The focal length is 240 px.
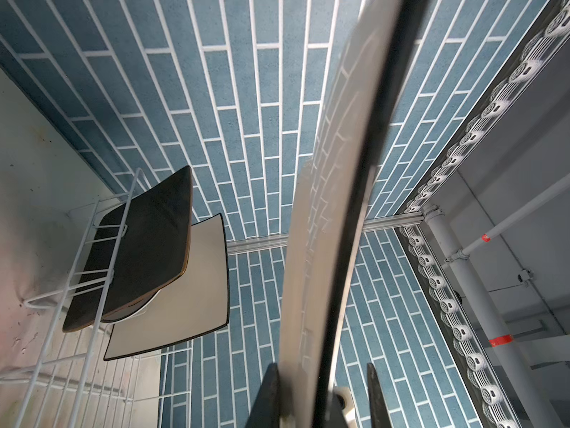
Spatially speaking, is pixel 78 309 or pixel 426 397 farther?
pixel 426 397

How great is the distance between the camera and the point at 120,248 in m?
0.350

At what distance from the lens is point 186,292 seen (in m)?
0.417

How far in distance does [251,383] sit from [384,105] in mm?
742

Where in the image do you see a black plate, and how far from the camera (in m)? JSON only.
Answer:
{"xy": [146, 244], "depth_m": 0.336}

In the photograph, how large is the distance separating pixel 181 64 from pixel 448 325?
0.942 metres

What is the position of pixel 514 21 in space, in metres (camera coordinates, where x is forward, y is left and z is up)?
(0.427, -0.397, 0.307)

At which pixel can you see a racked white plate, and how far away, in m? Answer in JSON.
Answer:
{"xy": [182, 296], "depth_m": 0.416}

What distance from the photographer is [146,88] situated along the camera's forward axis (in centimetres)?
41.8

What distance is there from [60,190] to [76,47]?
0.641 ft

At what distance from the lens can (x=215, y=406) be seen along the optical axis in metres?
0.600

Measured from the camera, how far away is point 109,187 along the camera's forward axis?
565mm

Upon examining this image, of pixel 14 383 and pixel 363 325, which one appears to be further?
pixel 363 325

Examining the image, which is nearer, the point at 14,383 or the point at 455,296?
the point at 14,383

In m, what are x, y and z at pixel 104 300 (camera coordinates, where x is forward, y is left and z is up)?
(0.283, 0.211, -0.095)

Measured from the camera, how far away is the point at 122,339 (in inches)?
15.67

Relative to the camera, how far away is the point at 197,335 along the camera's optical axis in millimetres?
371

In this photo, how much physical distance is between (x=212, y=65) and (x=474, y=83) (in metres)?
0.523

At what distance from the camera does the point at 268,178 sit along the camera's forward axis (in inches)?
24.87
